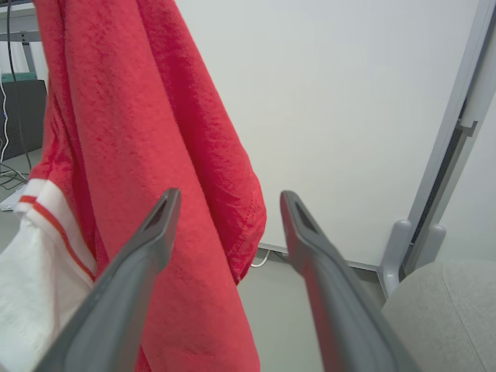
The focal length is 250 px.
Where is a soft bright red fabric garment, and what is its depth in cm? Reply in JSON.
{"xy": [141, 138], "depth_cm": 11.5}
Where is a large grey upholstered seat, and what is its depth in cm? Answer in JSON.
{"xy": [474, 311], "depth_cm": 27.9}
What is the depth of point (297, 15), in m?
0.52
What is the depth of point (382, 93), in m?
0.54
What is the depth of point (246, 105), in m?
0.63
